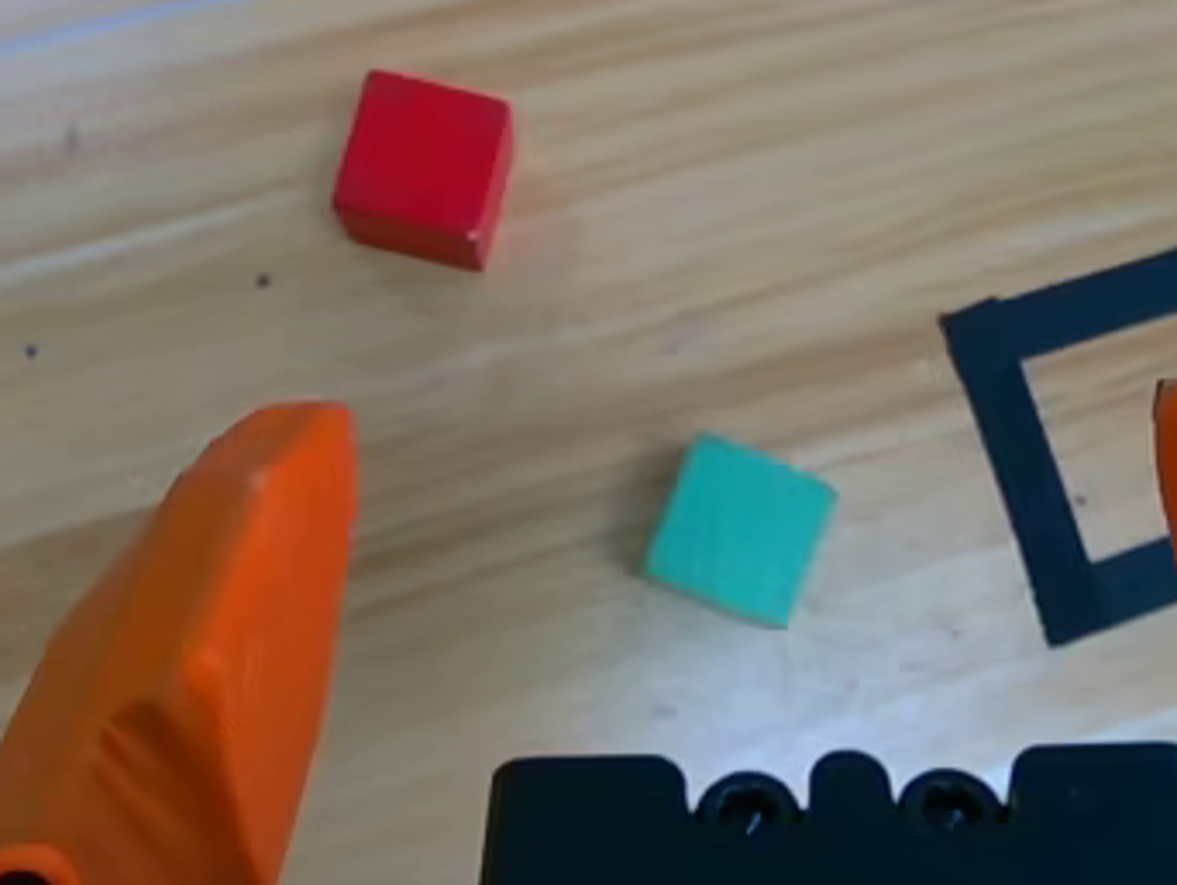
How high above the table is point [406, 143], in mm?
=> 40
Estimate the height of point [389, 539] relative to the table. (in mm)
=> 0
